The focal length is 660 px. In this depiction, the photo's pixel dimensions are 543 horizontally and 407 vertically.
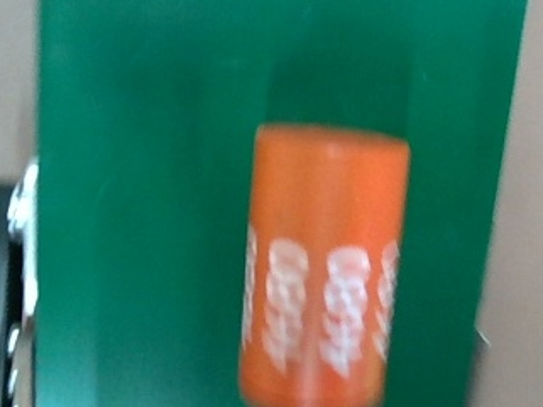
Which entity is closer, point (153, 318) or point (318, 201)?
point (318, 201)

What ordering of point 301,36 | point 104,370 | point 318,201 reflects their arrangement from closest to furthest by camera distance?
point 318,201
point 301,36
point 104,370

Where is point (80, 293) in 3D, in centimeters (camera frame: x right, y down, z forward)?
(-6.0, 2.8, 21.5)

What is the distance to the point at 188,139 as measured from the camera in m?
0.21

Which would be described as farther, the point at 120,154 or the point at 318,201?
the point at 120,154

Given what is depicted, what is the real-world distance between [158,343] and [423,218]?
97 mm

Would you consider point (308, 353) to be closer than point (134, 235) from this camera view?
Yes

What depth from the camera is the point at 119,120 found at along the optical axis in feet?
0.67

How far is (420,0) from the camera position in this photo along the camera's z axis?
0.652ft

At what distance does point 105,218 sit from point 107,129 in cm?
2.8

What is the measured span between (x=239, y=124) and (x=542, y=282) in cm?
18.3

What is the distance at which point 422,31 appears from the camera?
20.1 centimetres

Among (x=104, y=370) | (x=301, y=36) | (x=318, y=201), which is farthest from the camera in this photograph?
(x=104, y=370)

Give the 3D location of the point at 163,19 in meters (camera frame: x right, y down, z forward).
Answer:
(-0.032, -0.054, 0.198)

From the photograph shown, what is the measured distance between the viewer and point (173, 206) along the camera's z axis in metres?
0.21

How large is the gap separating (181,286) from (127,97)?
6.2cm

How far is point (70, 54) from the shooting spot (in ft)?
0.65

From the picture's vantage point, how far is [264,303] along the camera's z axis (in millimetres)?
187

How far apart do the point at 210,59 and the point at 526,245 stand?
0.18m

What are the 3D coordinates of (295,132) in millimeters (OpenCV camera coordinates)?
(8, -22, 206)

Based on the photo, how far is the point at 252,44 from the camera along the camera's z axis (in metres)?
0.20

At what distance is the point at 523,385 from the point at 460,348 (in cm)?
11.4

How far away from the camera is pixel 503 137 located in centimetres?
20.9
